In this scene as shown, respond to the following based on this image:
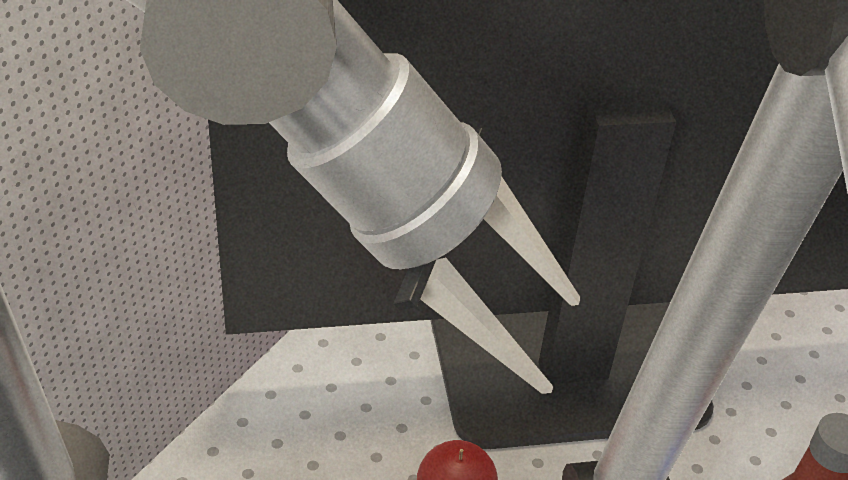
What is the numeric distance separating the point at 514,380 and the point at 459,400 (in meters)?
0.052

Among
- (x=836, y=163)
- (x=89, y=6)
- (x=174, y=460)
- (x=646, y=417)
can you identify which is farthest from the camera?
(x=89, y=6)

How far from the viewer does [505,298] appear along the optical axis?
909 millimetres

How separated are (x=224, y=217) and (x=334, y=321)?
140mm

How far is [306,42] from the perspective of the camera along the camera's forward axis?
460 millimetres

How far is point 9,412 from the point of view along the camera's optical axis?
1.892 feet

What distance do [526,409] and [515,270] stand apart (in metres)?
0.122

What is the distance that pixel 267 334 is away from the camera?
151.6 centimetres

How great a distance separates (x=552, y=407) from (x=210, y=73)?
1.789 ft

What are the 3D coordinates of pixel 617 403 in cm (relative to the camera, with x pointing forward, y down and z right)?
(93.9, 13.5, 16.0)

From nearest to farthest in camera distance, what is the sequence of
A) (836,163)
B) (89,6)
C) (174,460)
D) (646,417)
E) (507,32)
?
(836,163), (646,417), (507,32), (174,460), (89,6)

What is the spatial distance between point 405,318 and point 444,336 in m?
0.085

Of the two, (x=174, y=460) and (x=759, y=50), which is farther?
(x=174, y=460)

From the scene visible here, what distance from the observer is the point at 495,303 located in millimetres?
911

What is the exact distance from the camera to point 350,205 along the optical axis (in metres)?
0.521

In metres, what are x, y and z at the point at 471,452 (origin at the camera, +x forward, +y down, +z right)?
(0.838, 0.157, 0.035)

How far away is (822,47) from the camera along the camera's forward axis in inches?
15.66

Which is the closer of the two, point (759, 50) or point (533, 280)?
point (759, 50)

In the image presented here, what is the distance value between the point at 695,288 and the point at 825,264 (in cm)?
44.3

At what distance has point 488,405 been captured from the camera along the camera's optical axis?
92.9 centimetres

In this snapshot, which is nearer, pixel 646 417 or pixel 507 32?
pixel 646 417

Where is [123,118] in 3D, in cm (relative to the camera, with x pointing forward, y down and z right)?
(107.7, -11.5, -28.5)

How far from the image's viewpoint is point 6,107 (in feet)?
3.097
